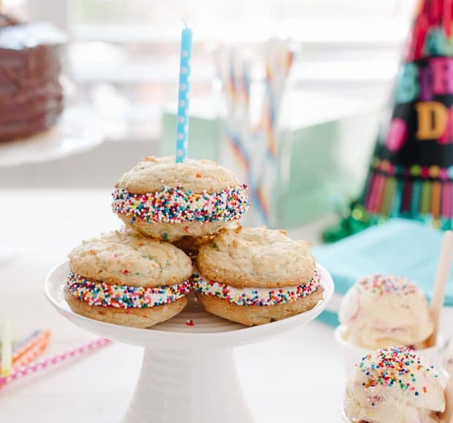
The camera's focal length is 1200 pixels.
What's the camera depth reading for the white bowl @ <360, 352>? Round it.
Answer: ~66cm
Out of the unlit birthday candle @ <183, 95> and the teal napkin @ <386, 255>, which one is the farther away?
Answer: The teal napkin
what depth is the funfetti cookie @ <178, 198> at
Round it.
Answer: ~55cm
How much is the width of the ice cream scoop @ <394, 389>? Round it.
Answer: ~5cm
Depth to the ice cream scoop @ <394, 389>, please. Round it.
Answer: ~57cm
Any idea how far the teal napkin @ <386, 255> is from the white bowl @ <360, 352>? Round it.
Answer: ~17cm
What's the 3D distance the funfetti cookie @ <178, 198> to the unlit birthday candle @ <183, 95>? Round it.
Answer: ~6cm
